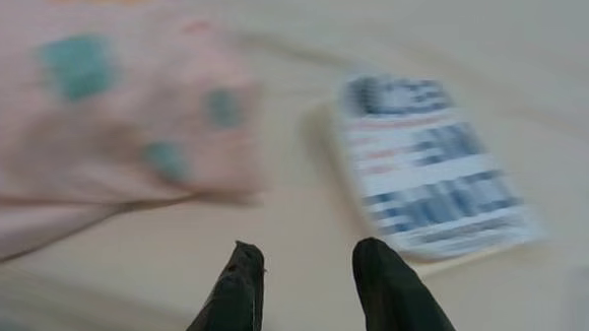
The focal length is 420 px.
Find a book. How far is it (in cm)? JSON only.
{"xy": [427, 174], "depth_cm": 36.6}
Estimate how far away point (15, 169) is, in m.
0.315
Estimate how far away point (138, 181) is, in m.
0.344
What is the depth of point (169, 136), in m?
0.317
